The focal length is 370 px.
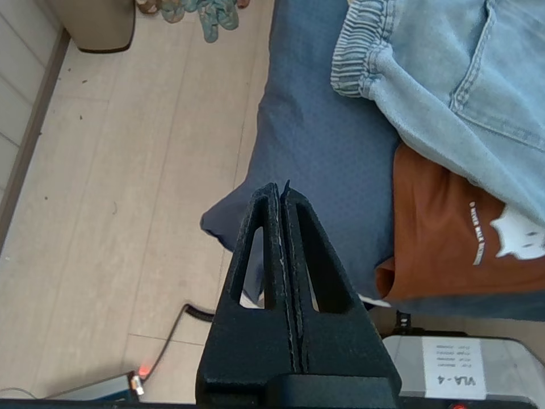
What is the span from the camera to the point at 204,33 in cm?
123.2

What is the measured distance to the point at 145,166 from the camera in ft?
3.644

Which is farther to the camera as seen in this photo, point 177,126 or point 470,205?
point 177,126

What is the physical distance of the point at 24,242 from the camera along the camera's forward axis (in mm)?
1047

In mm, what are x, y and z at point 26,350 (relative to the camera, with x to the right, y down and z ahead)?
(-670, 397, 965)

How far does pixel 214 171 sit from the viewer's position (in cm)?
110.4

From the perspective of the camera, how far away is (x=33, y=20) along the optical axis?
1.045 m

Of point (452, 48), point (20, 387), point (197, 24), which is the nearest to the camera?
point (452, 48)

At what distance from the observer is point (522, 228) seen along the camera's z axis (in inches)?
14.77

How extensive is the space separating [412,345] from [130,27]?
1.228 metres

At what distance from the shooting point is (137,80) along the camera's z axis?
1.188m

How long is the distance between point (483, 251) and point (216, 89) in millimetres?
977

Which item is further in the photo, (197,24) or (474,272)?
(197,24)

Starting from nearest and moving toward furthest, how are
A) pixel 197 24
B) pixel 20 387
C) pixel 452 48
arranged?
pixel 452 48 → pixel 20 387 → pixel 197 24

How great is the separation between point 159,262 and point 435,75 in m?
0.867

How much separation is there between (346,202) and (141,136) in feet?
2.945

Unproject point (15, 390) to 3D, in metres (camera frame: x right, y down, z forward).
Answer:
(-0.679, 0.491, 0.931)

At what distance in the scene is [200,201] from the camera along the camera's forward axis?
1080 mm

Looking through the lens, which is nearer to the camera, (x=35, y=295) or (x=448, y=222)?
(x=448, y=222)

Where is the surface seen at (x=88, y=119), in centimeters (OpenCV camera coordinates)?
(-58.6, -27.3, 115.3)

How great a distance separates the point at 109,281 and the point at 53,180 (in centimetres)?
37.0

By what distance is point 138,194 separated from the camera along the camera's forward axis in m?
1.087

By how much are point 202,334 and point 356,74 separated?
31.37 inches
